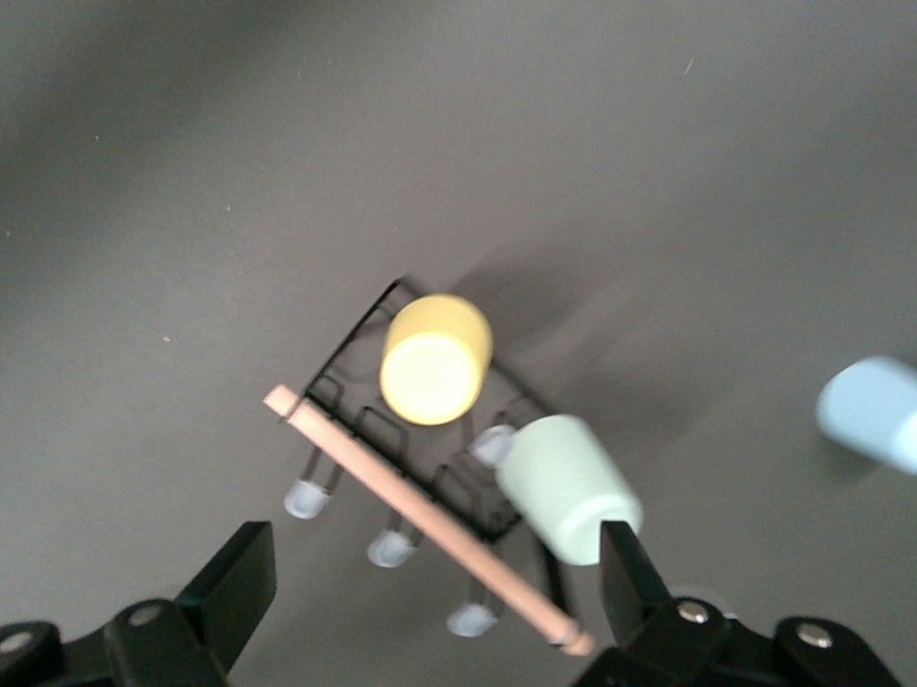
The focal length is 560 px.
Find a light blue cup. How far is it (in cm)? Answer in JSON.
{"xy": [870, 411], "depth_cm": 44.2}
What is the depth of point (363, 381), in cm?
48.2
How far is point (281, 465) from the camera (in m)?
0.501
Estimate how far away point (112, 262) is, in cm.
45.6
